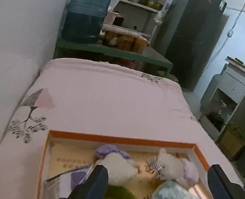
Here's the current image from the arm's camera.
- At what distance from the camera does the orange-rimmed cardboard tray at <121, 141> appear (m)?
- 0.30 metres
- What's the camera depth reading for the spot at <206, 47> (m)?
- 2.19 metres
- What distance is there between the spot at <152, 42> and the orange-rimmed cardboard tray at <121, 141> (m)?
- 2.28 metres
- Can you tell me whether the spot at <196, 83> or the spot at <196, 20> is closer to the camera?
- The spot at <196, 20>
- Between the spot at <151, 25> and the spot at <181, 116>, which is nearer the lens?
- The spot at <181, 116>
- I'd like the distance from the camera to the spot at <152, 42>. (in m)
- 2.36 metres
